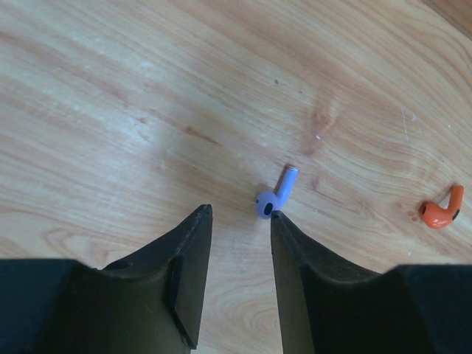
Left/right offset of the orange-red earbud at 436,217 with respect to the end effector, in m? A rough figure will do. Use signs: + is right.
0.12
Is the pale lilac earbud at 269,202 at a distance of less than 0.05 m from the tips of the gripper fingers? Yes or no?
yes
